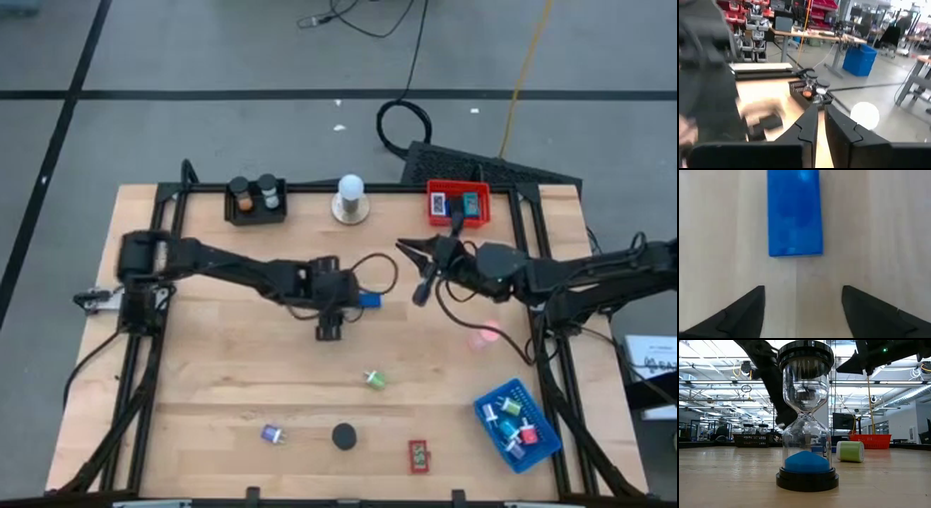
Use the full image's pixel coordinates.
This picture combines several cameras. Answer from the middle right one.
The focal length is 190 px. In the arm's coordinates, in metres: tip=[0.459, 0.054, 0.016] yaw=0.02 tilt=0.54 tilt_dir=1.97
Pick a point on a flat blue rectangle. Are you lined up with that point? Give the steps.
Flat blue rectangle: pixel (795, 208)
Spot straight below the gripper: (805, 291)
Gap right in the picture ~ -0.003 m
Gap up in the picture ~ 0.049 m
Picture right, in the arm's axes = (cos(yaw), sin(yaw)) = (cos(0.02), sin(0.02)) = (1.000, 0.020)
Picture up, in the arm's axes = (-sin(yaw), cos(yaw)) = (-0.020, 1.000)
Move = gap right * picture right + gap up * picture up = -0.003 * (1.000, 0.020) + 0.049 * (-0.020, 1.000) = (-0.004, 0.049) m
New position = tip + move = (0.459, 0.054) + (-0.004, 0.049) = (0.455, 0.103) m
Length of the move = sqrt((-0.004)**2 + 0.049**2) = 0.049 m
Lined up (within 0.02 m)? 0.049 >= 0.02, so no
